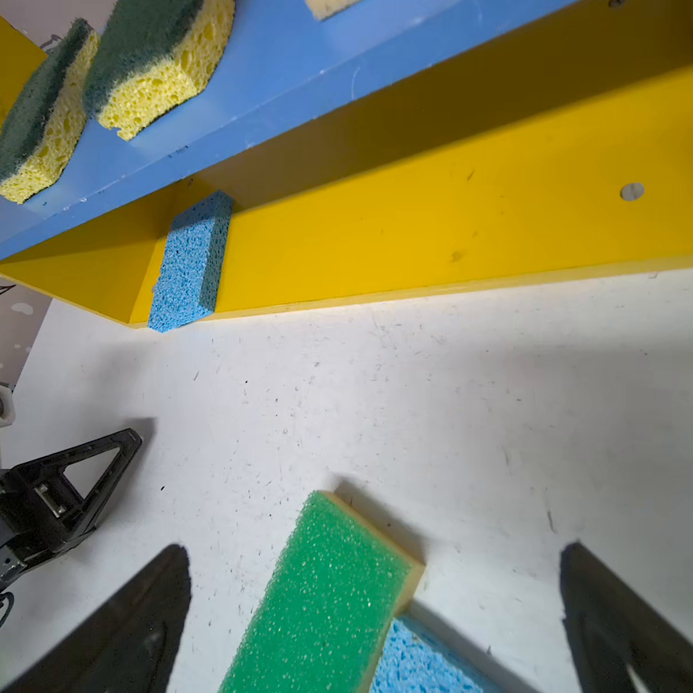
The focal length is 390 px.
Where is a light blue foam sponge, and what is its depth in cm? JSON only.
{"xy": [186, 290], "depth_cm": 34.6}
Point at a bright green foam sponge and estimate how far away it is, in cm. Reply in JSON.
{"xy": [343, 581], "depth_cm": 19.0}
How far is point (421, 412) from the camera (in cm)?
22.1
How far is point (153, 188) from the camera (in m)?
0.18
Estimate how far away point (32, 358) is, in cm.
57.6
